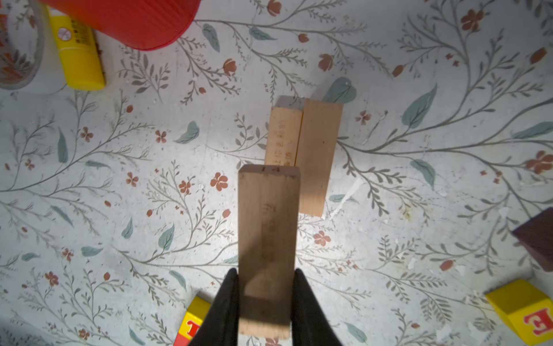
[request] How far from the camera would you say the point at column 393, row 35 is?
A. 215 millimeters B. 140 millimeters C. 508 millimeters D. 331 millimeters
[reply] B. 140 millimeters
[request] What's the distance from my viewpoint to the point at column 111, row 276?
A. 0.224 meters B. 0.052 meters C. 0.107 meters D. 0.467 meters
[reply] A. 0.224 meters
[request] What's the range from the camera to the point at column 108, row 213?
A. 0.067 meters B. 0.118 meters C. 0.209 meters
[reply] C. 0.209 meters
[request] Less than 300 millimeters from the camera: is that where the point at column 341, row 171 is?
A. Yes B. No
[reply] A. Yes
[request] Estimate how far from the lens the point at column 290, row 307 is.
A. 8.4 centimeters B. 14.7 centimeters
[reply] A. 8.4 centimeters
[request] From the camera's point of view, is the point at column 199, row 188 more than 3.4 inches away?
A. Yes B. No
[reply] A. Yes
